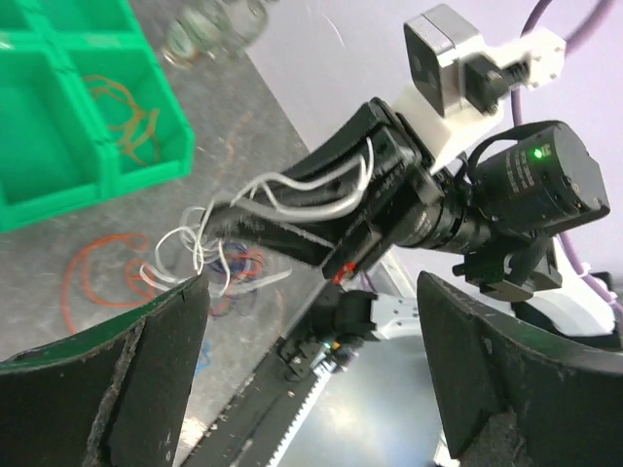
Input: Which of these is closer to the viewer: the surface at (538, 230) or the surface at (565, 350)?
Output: That's the surface at (565, 350).
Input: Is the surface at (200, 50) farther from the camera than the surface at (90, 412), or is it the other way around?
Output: The more distant is the surface at (200, 50).
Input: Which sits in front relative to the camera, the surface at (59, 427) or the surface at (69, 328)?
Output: The surface at (59, 427) is the nearer one.
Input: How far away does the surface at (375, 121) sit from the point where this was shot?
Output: Around 21.5 centimeters.
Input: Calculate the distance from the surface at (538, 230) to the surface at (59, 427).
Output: Somewhere around 27.9 centimeters.
